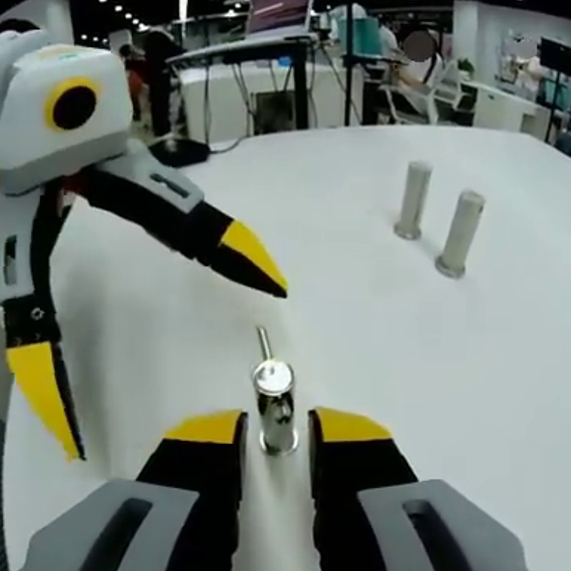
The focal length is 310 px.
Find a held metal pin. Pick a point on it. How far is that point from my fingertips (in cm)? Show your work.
Where the fingertips would meet: pixel (277, 416), depth ≈ 12.5 cm
Held metal pin: pixel (275, 401), depth ≈ 9.2 cm
Forward = object depth - fingertip depth = 9.2 - 12.5 = -3.3 cm
Right of the fingertips ≈ -0.2 cm
Down from the fingertips ≈ -2.2 cm
Total distance = √(forward² + right² + down²) = √((-3.3)² + (-0.2)² + (-2.2)²) = 4.0 cm
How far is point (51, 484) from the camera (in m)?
0.11
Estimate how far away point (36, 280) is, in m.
0.11
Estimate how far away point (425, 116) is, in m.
1.78
